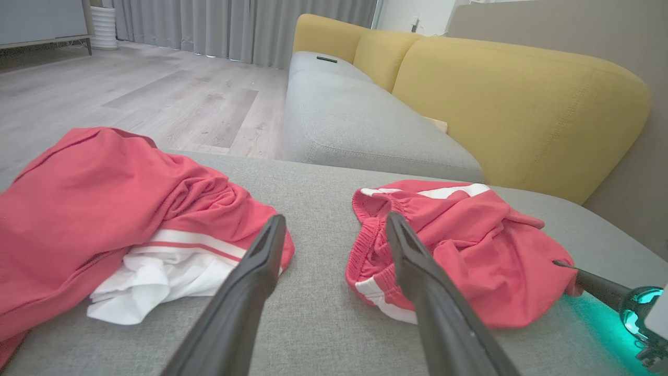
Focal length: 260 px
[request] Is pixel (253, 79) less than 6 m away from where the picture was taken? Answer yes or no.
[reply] Yes
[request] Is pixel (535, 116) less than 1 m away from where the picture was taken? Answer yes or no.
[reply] Yes
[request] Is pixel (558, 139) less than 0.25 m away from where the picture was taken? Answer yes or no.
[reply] No
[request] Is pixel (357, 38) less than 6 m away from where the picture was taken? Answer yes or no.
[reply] Yes
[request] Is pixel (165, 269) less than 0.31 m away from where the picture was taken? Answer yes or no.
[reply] Yes
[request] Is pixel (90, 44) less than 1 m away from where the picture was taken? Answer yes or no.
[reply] No
